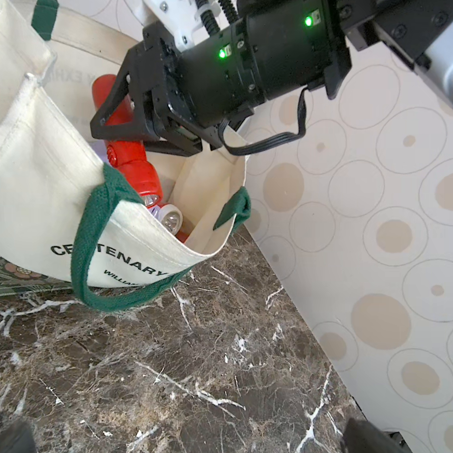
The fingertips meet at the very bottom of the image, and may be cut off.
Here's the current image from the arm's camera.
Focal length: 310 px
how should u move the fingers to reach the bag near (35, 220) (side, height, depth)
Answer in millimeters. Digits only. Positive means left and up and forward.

(+117, +7, +167)

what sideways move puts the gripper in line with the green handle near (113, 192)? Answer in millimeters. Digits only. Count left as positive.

+48

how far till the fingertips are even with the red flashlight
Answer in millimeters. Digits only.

241

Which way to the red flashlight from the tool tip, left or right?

left

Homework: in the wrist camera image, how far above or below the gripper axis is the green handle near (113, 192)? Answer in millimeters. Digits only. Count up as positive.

+35

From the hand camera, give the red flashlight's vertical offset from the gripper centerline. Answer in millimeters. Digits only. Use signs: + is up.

+42

